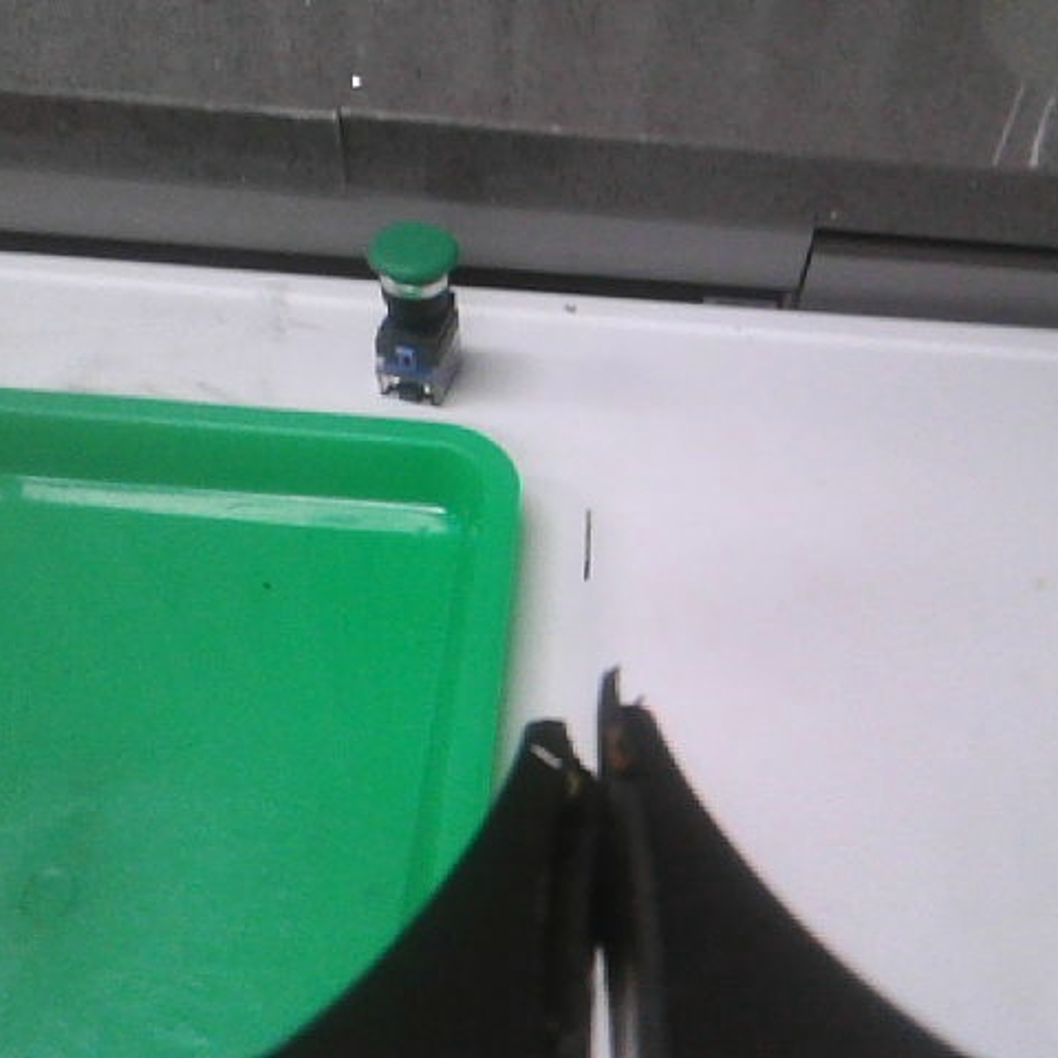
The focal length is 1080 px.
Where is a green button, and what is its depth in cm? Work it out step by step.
Position in the image: (411, 252)
Endpoints: (369, 253), (457, 253)
Size in pixels = 457 - 369 = 88 px
Real size: about 3.6 cm
Depth = focal length * real size / size in pixels = 1080 * 3.6 / 88 = 44.2 cm
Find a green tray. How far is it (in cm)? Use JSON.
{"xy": [190, 640], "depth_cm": 39.9}
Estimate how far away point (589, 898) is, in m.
0.089
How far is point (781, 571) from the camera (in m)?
0.446
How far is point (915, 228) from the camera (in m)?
0.515
